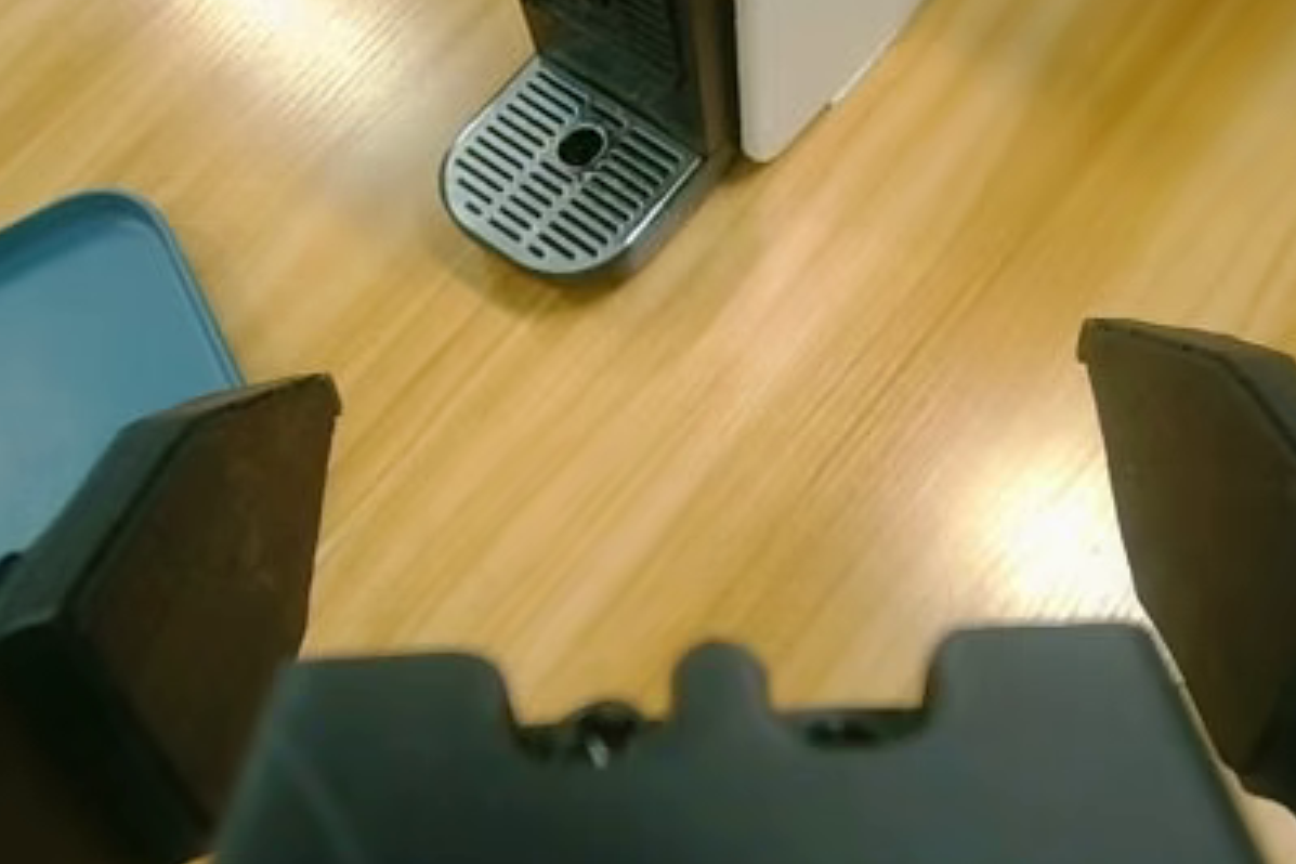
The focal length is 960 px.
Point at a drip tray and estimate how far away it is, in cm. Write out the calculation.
Pixel: (563, 180)
Edges: (471, 122), (658, 240)
Span in pixels = sqrt((658 - 471)^2 + (240 - 122)^2) = 221 px
True span: about 8.7 cm
Depth = focal length * true span / span in pixels = 960 * 8.7 / 221 = 37.8 cm
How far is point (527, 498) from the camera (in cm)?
34.2
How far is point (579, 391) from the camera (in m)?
0.35
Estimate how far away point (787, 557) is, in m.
0.33
